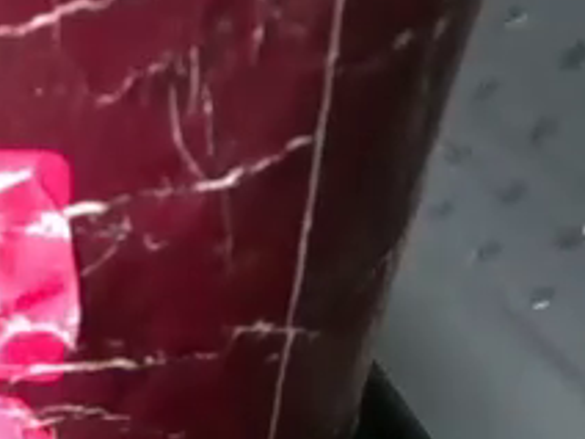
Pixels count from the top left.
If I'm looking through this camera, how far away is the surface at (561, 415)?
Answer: 0.318 m
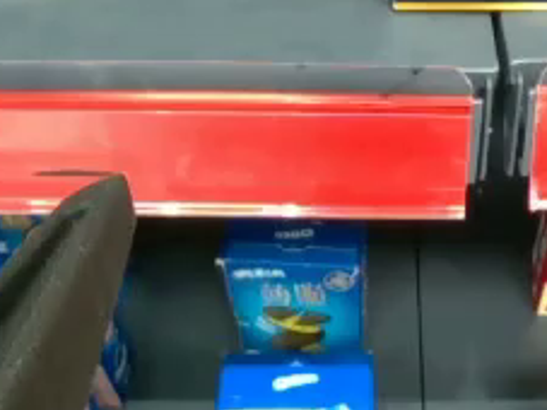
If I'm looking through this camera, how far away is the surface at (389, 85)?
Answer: 0.245 m
